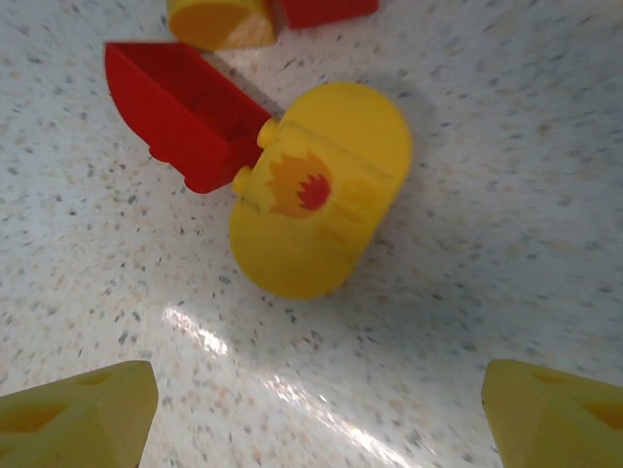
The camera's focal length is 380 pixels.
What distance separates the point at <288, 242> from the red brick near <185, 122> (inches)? Looks like 1.8 inches.
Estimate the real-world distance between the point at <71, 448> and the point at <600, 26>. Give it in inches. Close to 7.2 inches.
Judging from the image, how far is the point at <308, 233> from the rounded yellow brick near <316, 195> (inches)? Straight line: 0.4 inches.
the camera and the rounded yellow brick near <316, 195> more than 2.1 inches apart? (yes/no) Yes.
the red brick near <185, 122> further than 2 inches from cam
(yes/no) Yes.
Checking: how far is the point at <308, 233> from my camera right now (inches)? Around 4.2 inches.
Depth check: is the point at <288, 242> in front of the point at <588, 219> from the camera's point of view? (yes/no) Yes.
